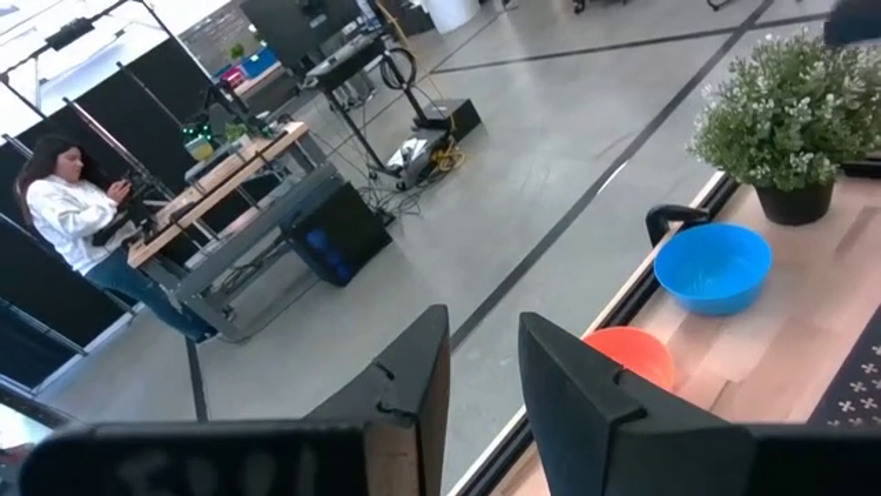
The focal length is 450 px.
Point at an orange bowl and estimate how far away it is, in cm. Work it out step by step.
Position in the image: (628, 345)
Endpoints: (601, 329), (675, 372)
Size in the image = √((675 - 601)² + (372 - 329)²) = 86 px
Physical size ≈ 8.8 cm
Distance = focal length × physical size / size in the image = 450 × 8.8 / 86 = 46.0 cm
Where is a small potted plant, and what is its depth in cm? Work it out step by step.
Position in the image: (790, 116)
Endpoints: (735, 59), (851, 159)
Size in the image = √((851 - 735)² + (159 - 59)²) = 153 px
Physical size ≈ 15.3 cm
Distance = focal length × physical size / size in the image = 450 × 15.3 / 153 = 45.0 cm
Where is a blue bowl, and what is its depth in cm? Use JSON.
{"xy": [713, 261], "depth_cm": 55.0}
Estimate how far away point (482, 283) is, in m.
2.10
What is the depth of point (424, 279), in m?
2.37
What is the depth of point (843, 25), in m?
0.24
